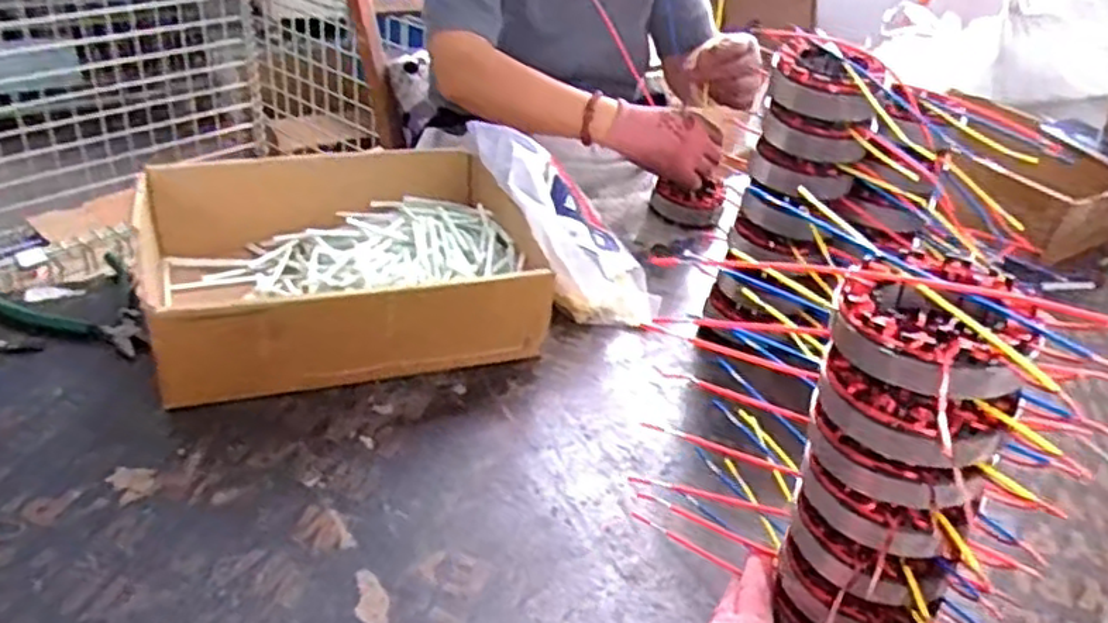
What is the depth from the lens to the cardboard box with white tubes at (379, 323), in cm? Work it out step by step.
Edges: (139, 297), (537, 244)
True span across the line of sight ~ 36.7 cm
Apparent span = sqrt((537 - 139)**2 + (297 - 244)**2) = 402 px
Focal length ~ 840 px
Distance = focal length * true span / apparent span = 840 * 36.7 / 402 = 76.7 cm
